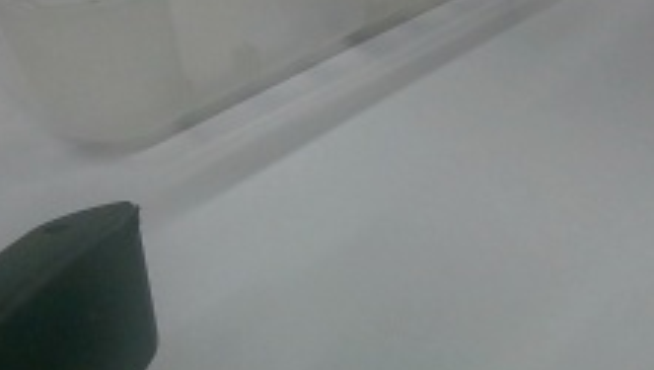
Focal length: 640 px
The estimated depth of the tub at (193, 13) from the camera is 19.1 centimetres.
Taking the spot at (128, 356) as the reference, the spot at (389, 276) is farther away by 8.5 centimetres.
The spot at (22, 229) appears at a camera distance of 18.6 centimetres.
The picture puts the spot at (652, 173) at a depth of 20.0 centimetres.
